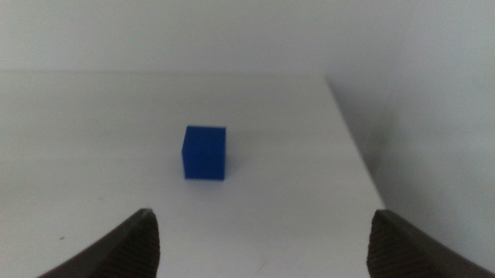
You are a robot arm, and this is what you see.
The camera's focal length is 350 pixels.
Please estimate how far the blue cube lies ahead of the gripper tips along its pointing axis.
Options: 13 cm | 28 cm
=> 28 cm
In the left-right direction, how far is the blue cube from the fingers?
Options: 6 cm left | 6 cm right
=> 6 cm left
